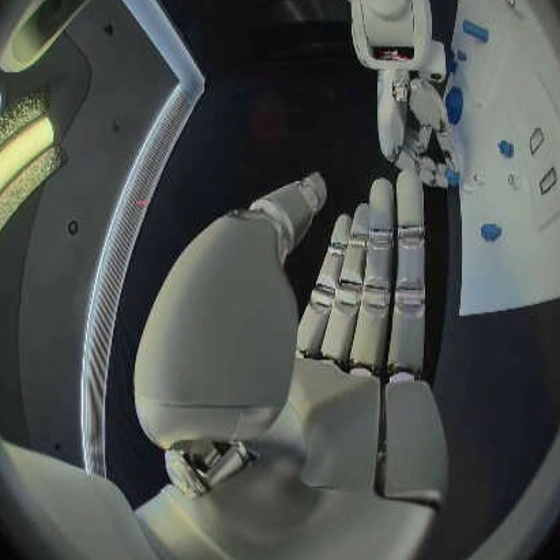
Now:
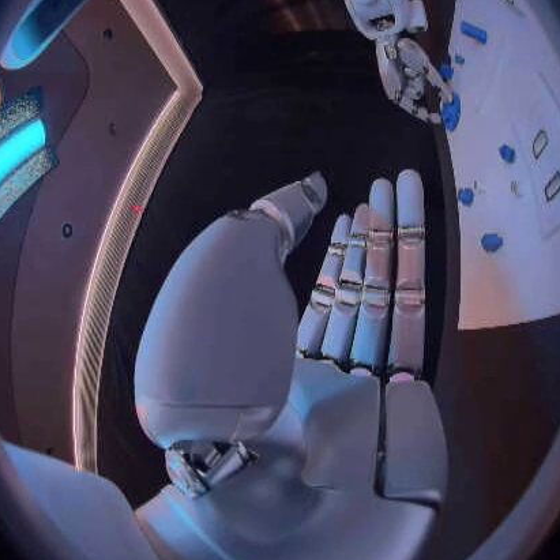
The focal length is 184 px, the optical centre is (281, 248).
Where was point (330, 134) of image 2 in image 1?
[333, 126]
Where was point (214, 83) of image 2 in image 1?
[216, 76]
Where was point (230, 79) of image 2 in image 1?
[232, 72]
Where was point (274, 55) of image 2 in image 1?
[276, 47]
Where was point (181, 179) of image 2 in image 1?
[185, 173]
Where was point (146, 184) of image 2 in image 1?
[150, 179]
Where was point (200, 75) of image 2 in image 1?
[202, 68]
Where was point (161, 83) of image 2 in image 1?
[163, 78]
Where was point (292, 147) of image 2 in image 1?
[295, 140]
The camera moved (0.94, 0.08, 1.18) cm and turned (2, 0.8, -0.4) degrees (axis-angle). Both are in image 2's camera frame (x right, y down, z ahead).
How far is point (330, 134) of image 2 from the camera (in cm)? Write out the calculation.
In image 1: (333, 126)
Lens distortion: too large to triangulate
Depth by eye ≈ 80.7 cm
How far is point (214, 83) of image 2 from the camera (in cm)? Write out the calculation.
In image 1: (216, 76)
Lens distortion: too large to triangulate
Depth by eye ≈ 150.6 cm
